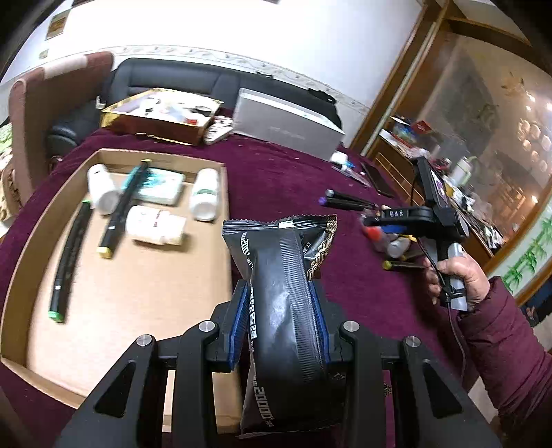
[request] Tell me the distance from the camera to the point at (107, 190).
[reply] 17.2 centimetres.
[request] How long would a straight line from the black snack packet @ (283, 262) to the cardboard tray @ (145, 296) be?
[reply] 13.6 centimetres.
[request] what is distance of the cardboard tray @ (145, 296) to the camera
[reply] 15.4 centimetres.
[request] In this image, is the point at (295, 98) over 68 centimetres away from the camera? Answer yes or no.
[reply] Yes.
